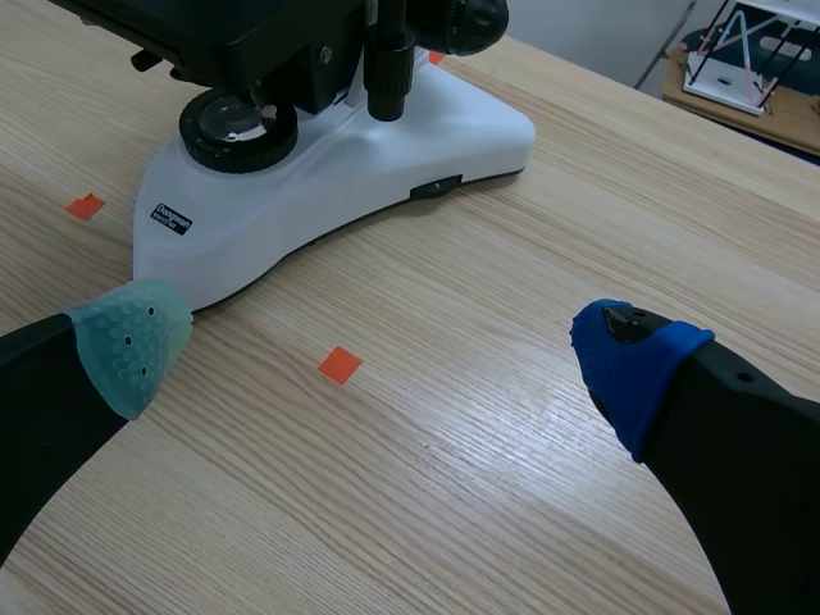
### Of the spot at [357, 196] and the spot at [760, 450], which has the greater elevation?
The spot at [760, 450]

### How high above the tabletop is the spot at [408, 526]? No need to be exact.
0in

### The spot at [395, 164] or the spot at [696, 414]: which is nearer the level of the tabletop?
The spot at [395, 164]

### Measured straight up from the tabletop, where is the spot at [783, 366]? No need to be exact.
0in

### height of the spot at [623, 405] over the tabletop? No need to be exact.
8in

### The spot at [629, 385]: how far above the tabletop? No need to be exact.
8in

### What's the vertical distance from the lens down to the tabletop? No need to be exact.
11in

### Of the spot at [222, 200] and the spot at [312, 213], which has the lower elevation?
The spot at [312, 213]

